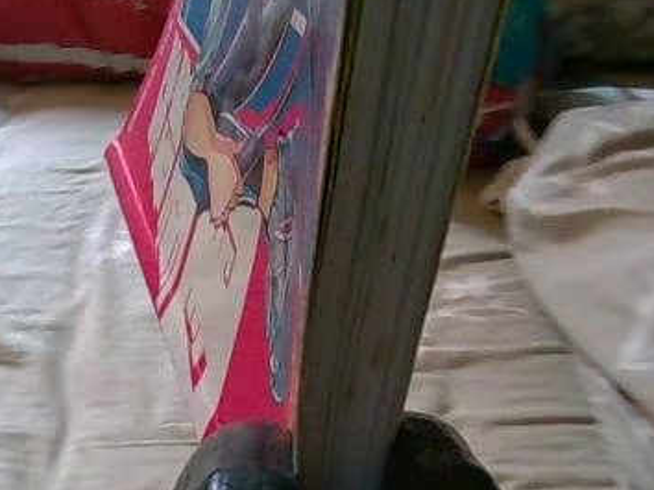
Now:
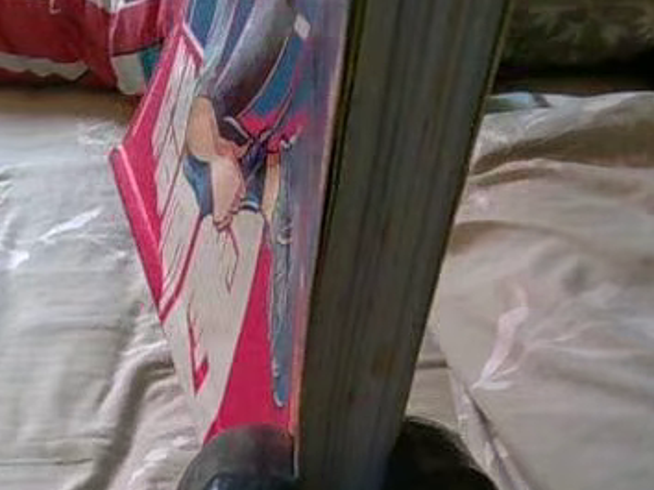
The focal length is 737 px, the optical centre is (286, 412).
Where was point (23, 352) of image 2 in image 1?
[140, 337]
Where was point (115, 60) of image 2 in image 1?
hidden
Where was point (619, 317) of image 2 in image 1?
out of view
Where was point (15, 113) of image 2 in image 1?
[97, 108]
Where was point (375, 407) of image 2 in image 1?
on the gripper
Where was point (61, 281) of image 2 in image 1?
hidden
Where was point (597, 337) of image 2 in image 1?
out of view
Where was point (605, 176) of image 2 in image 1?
out of view
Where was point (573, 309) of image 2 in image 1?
out of view
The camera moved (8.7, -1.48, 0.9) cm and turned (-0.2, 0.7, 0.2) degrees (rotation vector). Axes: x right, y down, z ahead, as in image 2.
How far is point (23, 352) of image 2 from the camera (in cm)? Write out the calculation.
Match in image 1: (140, 337)
Lens distortion: small
Without the rotation = (140, 337) rotated by (0.2, -0.7, -0.2) degrees = (130, 335)
Shift in x = 130 − 23 = 107 px
Pixels from centre = 130 − 286 = -156 px
Depth = (focal length × move right − pixels from centre × move ahead) ÷ shift = (737 × 8.7 − (-156) × 0.9) ÷ 107 = (6411.9 − (-140.4)) ÷ 107 = 6552.3 ÷ 107 = 61.2 cm
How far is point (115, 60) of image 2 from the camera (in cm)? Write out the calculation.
Match in image 1: hidden, so can't triangulate
Estimated depth ≈ 87.0 cm
